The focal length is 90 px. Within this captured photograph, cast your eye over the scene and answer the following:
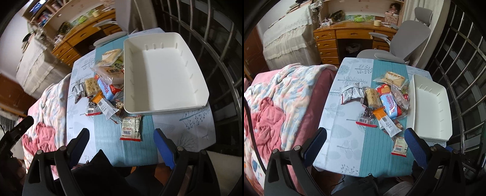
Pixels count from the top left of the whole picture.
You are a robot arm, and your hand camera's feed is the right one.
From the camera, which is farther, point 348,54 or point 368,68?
point 348,54

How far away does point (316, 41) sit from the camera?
1102mm

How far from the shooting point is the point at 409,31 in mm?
598

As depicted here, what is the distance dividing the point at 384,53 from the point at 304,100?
0.98 meters

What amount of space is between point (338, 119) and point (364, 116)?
0.372ft

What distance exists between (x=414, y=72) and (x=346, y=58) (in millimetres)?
491

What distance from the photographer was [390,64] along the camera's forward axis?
0.58m

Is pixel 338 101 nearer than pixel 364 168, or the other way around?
pixel 364 168

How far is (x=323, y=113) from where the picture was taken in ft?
1.31

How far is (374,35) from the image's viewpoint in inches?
34.62

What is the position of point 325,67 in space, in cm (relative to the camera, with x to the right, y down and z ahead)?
(-32.8, -29.5, 70.2)

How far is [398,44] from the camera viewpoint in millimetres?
759

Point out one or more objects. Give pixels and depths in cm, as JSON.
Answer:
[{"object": "grey office chair", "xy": [403, 42], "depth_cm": 68.7}, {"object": "empty white bin", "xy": [431, 108], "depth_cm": 43.0}, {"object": "wooden desk", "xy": [351, 34], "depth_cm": 94.3}]

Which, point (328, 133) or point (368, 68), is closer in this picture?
point (328, 133)

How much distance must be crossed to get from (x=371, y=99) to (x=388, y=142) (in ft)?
0.64

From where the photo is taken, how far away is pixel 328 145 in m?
0.33

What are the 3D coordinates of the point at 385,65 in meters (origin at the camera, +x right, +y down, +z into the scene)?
(0.134, -0.238, 0.567)

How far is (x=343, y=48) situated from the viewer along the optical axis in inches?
52.50
